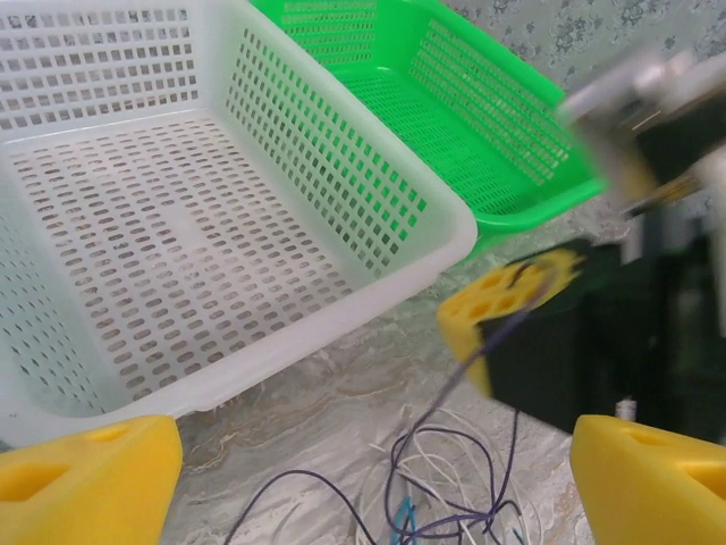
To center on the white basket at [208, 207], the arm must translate left.
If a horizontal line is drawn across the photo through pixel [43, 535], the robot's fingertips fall above it.
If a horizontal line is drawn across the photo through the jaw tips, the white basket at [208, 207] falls above it.
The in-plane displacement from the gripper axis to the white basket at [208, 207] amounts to 13.8cm left and 3.8cm down.
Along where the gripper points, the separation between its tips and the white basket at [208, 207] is 28.6cm.
